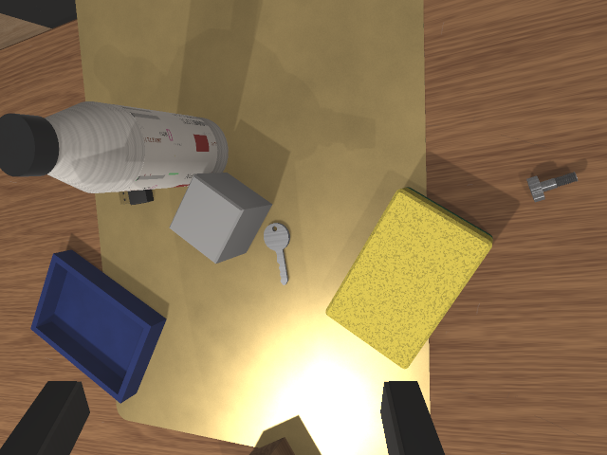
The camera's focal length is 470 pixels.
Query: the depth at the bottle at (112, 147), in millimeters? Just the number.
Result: 250
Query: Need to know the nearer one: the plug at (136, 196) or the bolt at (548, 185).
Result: bolt
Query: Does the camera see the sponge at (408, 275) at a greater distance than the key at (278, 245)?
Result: No.
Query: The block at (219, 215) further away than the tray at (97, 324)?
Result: No.
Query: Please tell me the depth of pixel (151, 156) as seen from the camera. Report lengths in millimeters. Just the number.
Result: 275
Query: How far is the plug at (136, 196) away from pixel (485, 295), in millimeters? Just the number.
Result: 274
